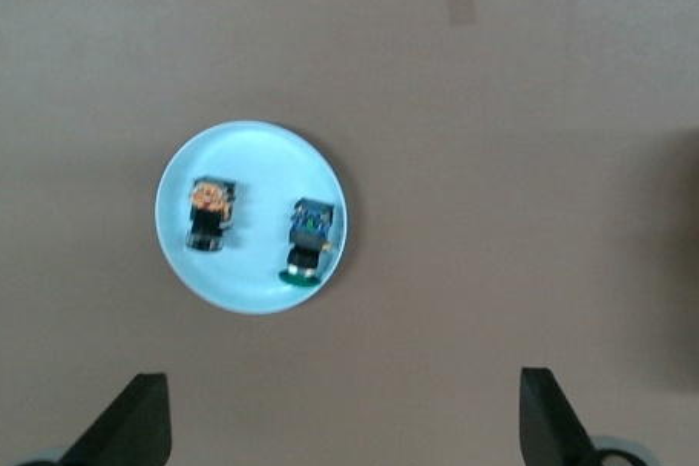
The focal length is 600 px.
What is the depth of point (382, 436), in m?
0.599
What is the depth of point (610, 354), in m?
0.565
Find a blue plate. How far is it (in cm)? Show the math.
Pixel: (275, 167)
Endpoints: (250, 121), (250, 313)
Span in pixels = 313 − 121 = 192 px
Physical span ≈ 18.4 cm
Distance from the camera = focal length × physical span ÷ span in pixels = 600 × 18.4 ÷ 192 = 57.5 cm
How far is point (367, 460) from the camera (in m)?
0.604
